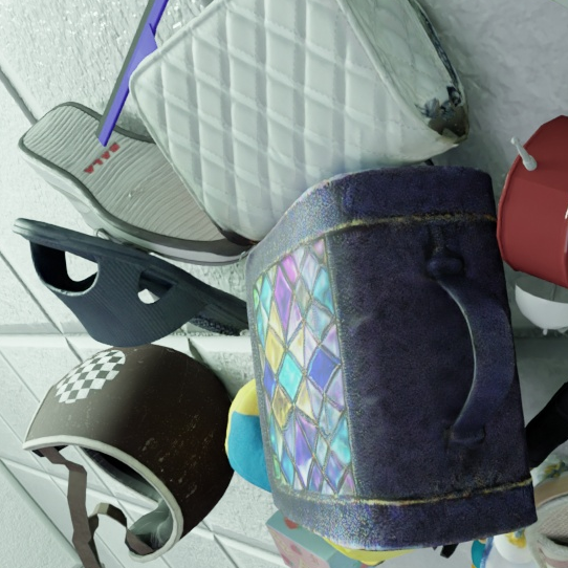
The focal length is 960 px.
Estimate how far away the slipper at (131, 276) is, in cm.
82.3
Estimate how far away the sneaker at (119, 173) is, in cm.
84.2
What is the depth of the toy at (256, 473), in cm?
87.0
